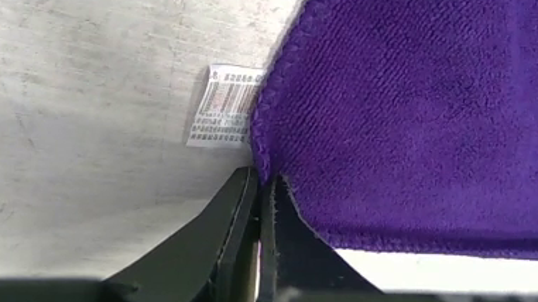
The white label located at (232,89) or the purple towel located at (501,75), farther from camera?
The purple towel
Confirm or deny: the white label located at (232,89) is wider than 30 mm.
Nope
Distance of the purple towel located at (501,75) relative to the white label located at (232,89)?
Around 85 mm
